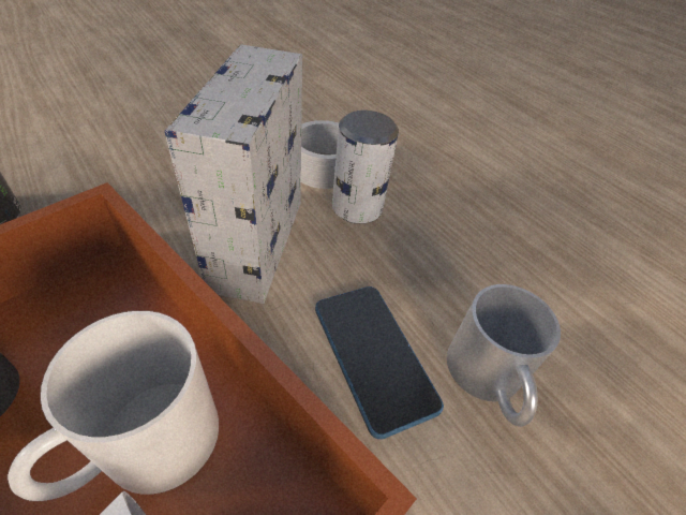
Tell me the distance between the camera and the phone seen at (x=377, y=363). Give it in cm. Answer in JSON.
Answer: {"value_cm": 38.9}
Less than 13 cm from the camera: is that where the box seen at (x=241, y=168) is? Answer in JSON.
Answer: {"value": false}
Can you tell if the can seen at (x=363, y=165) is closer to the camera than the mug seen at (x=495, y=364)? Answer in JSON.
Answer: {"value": false}
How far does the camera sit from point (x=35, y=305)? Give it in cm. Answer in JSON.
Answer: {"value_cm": 40.6}
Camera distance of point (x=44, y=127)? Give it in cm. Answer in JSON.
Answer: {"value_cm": 60.9}
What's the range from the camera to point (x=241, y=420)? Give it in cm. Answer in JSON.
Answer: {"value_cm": 34.9}
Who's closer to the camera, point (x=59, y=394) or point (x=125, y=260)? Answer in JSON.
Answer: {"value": "point (x=59, y=394)"}
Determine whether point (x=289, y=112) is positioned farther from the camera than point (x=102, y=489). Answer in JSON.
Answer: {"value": true}
